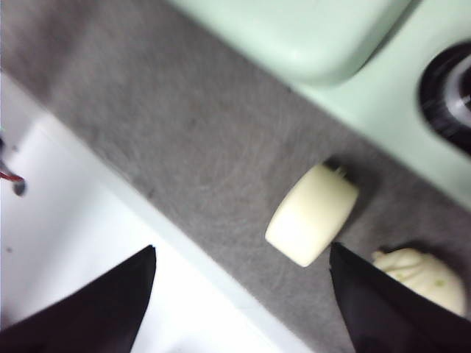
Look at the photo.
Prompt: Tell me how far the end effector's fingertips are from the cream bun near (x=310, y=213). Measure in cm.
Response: 8.8

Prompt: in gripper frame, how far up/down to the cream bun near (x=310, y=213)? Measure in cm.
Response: 2.2 down

